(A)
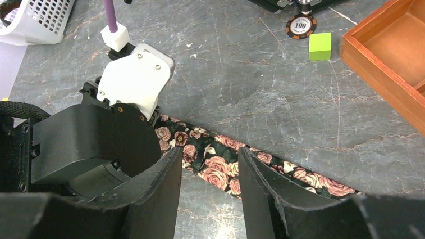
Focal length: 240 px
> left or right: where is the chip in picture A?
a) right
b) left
a) right
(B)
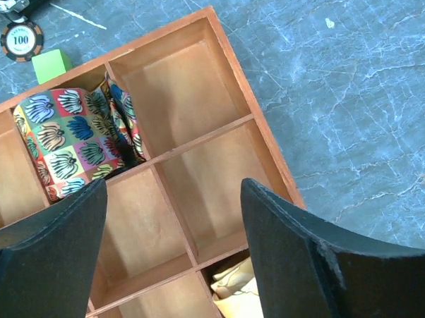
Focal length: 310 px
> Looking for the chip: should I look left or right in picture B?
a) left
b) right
a) left
